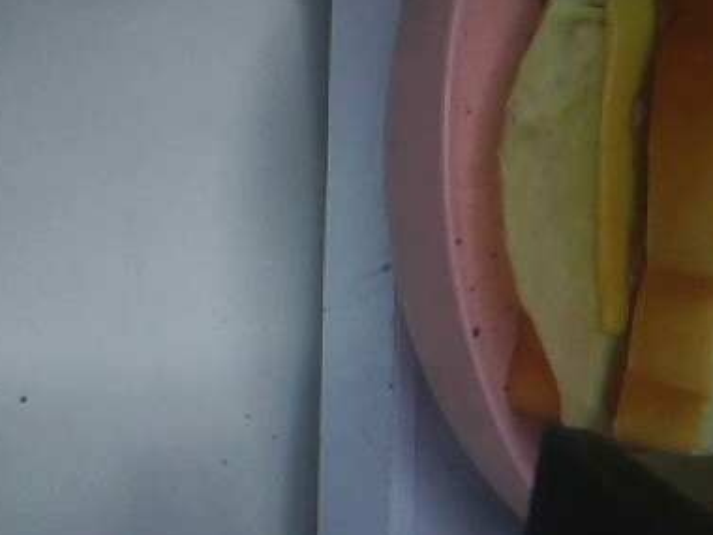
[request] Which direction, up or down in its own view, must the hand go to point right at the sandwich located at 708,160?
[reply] Up
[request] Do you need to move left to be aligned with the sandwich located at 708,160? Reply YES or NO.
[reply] NO
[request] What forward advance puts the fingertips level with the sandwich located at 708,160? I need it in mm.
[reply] 112 millimeters
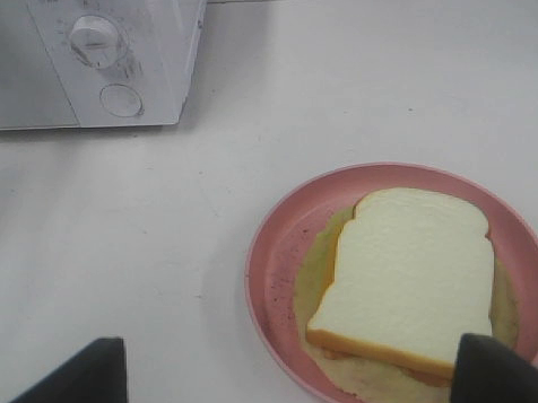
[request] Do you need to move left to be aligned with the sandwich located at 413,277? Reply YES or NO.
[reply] NO
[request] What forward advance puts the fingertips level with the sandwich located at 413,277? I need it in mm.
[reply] 220 millimeters
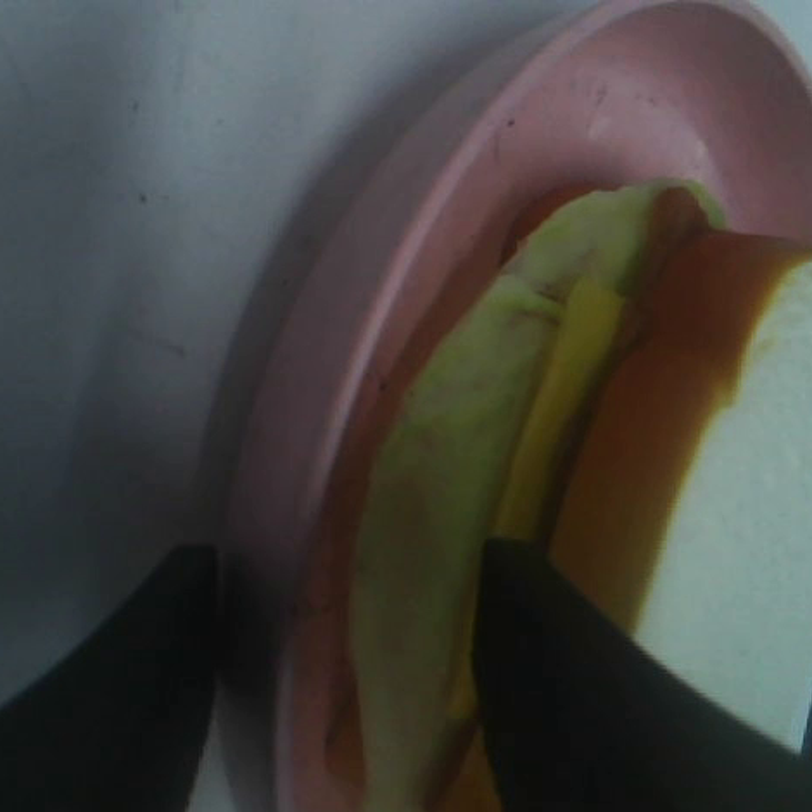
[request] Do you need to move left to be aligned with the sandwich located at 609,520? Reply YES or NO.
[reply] NO
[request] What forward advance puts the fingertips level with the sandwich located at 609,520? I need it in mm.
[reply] 23 millimeters
